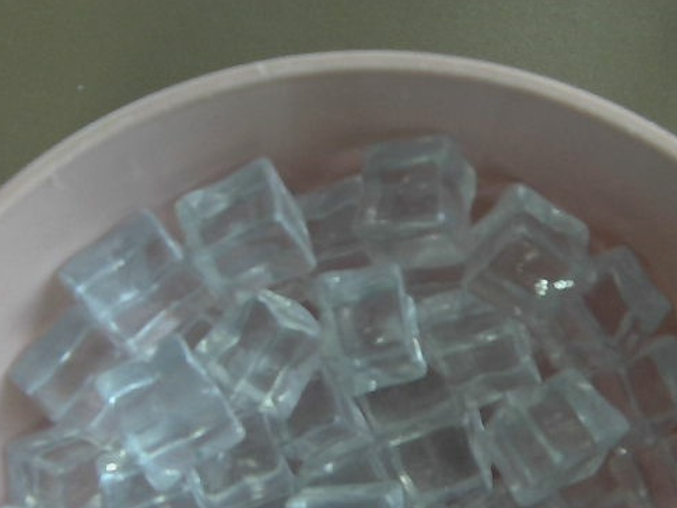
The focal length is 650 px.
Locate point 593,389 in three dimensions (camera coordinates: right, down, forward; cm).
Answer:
(6.3, 3.3, 15.5)

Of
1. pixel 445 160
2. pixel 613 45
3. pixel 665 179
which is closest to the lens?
pixel 665 179

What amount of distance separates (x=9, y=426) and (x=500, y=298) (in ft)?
0.407

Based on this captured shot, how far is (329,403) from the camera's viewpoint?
6.44 inches

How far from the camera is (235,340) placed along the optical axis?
0.159 metres

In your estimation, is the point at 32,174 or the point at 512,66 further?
the point at 512,66

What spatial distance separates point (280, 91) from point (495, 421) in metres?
0.095

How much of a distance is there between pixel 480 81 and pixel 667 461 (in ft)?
0.339

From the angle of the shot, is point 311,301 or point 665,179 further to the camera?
point 311,301

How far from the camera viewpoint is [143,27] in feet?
0.770

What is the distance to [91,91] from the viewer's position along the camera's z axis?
233 millimetres

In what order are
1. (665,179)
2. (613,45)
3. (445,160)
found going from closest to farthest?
(665,179) < (445,160) < (613,45)

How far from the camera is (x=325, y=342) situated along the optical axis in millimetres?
162

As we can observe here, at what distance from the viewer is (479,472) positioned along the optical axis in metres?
0.161

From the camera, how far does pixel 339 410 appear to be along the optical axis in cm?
16.4

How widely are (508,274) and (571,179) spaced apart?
0.027 metres

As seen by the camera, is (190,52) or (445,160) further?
(190,52)

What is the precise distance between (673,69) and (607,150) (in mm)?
119

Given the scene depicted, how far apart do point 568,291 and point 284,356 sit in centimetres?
7.2

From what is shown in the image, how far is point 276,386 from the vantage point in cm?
16.2

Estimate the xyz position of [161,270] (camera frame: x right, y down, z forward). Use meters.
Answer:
(-0.042, 0.004, 0.157)

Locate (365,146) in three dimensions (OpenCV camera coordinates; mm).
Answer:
(7, -26, 156)

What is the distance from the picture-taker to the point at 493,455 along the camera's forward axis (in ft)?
0.526
